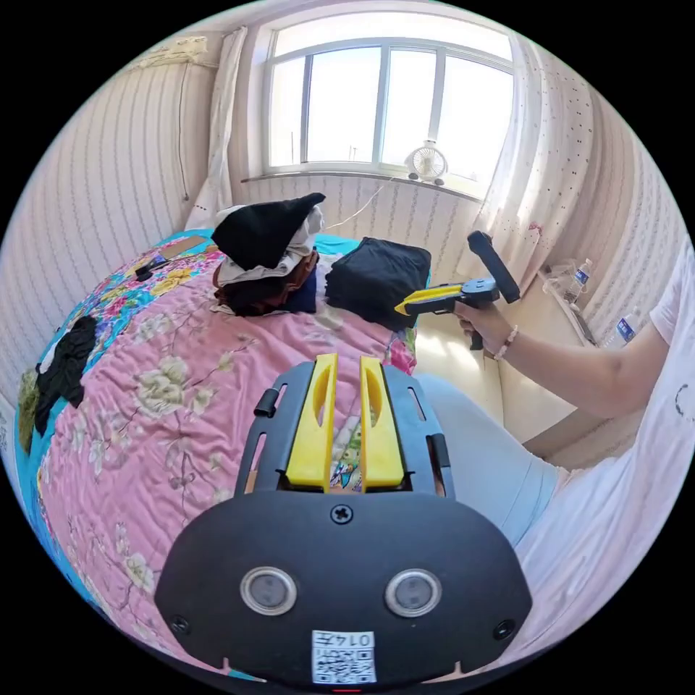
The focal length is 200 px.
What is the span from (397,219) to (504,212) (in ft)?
2.290

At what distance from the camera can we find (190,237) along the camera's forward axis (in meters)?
1.007

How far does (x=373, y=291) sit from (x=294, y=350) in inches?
9.54

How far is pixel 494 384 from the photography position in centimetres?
110.8

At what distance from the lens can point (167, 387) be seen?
338 mm

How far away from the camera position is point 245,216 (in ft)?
1.304

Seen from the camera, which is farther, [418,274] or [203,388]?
[418,274]

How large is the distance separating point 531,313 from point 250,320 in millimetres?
1479

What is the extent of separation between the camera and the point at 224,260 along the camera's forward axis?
0.473m

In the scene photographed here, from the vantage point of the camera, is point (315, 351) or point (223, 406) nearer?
point (223, 406)

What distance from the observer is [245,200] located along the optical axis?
137.2 cm

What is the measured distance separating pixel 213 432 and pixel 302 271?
416mm

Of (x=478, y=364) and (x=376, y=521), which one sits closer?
(x=376, y=521)

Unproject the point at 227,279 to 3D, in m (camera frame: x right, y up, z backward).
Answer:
(-0.321, 0.197, -0.458)

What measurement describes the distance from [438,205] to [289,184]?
1.100 meters

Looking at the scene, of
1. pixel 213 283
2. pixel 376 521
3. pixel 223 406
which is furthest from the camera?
pixel 213 283

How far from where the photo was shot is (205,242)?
0.923m

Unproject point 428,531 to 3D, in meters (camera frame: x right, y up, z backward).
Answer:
(0.021, -0.047, -0.040)

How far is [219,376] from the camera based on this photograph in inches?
14.25

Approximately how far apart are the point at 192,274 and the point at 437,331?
58.96 inches

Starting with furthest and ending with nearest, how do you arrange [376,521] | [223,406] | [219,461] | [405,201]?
[405,201]
[223,406]
[219,461]
[376,521]

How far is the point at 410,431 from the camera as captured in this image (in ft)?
0.247

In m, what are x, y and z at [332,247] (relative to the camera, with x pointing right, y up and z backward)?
(-0.076, 0.473, -0.823)
